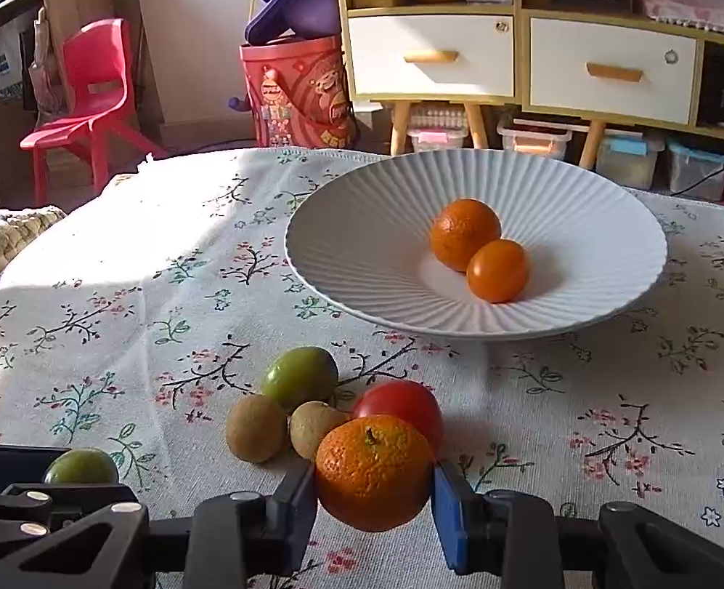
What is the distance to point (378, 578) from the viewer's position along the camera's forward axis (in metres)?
0.168

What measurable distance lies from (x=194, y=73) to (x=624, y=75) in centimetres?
125.7

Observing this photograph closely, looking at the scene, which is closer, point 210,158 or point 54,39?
point 210,158

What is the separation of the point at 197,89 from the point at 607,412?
1688 millimetres

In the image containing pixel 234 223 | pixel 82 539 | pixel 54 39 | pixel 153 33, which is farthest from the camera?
pixel 153 33

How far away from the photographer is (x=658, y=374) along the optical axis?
0.236m

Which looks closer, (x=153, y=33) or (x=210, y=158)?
(x=210, y=158)

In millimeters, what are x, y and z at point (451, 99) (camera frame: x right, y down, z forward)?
(196, -436, 1142)

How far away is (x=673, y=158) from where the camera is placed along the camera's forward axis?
1.092m

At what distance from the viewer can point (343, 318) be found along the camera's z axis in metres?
0.288

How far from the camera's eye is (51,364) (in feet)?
0.904

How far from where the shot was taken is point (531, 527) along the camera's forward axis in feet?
0.259

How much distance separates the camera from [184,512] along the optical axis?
19.7 cm

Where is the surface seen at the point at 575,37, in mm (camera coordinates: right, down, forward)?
(431, -538, 963)

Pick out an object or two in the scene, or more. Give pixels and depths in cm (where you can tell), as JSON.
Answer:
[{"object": "red toy bin", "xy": [298, 89], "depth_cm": 122.9}, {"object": "red tomato", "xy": [399, 408]}, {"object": "light green fruit", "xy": [298, 373], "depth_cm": 23.0}, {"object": "kiwi", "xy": [257, 427], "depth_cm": 21.2}, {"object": "small tan fruit", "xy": [316, 427]}, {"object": "white ribbed bowl", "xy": [594, 215], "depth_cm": 31.0}]

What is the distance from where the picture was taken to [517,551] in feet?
0.235

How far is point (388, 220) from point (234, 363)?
0.136 metres

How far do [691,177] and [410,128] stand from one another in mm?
686
